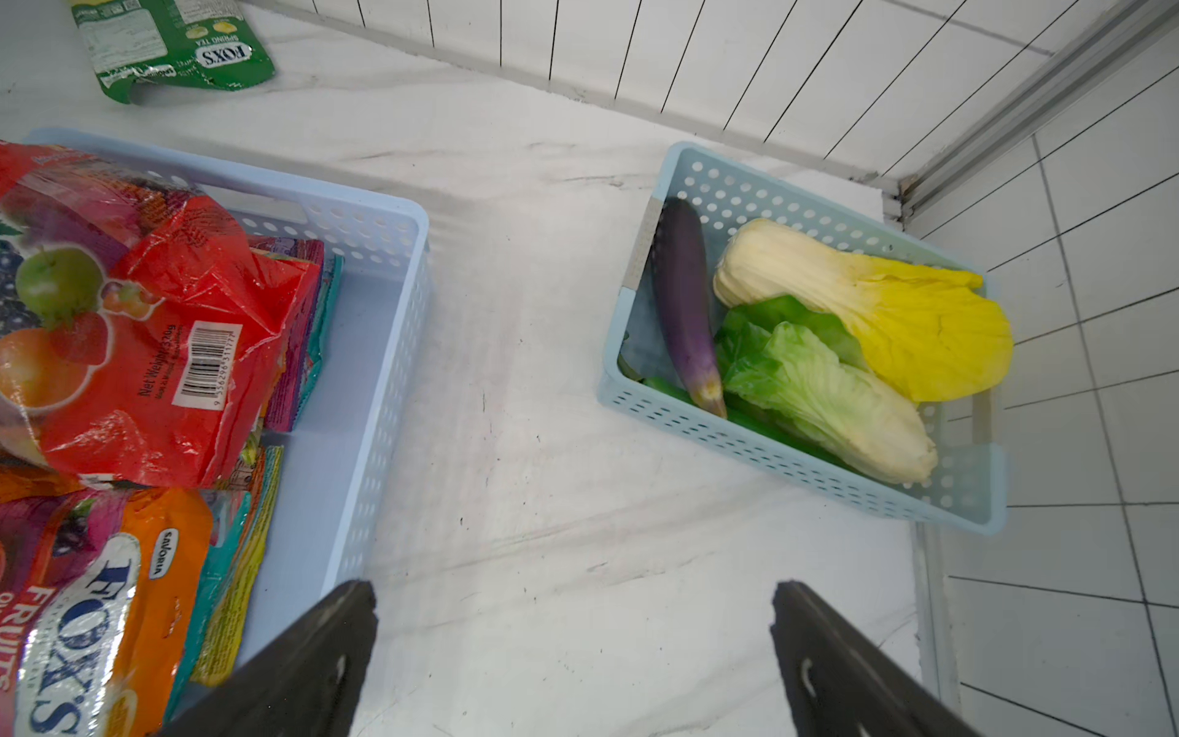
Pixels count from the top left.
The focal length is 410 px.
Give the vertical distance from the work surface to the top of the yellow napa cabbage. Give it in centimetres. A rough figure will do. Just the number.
11
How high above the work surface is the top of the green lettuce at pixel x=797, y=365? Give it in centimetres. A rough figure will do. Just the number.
9
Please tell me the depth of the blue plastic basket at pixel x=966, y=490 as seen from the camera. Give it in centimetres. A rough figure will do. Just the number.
30
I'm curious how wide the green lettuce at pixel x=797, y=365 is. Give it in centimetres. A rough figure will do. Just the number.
8
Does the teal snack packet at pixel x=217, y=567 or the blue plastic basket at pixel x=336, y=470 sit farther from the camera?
blue plastic basket
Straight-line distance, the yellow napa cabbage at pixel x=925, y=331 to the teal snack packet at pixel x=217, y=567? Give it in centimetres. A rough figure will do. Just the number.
50
